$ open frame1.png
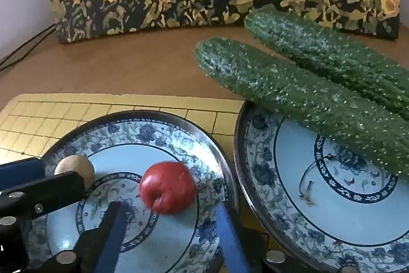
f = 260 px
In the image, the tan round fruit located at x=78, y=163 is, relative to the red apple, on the left.
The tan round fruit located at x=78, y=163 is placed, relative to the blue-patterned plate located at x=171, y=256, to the left in this shot.
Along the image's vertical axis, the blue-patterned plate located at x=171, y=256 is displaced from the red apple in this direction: down.
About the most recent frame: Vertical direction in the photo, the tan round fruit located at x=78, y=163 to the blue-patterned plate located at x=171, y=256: down.
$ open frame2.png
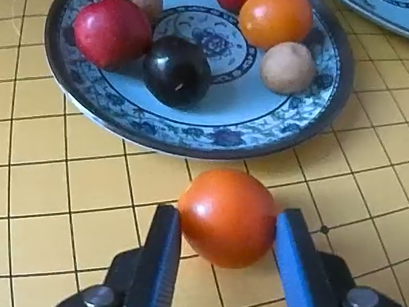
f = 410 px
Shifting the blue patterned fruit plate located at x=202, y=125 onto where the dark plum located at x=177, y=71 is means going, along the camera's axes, 0.9 centimetres left, 2.1 centimetres up and 1.2 centimetres back.
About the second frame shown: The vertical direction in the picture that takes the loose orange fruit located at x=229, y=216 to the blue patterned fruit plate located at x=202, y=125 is up.
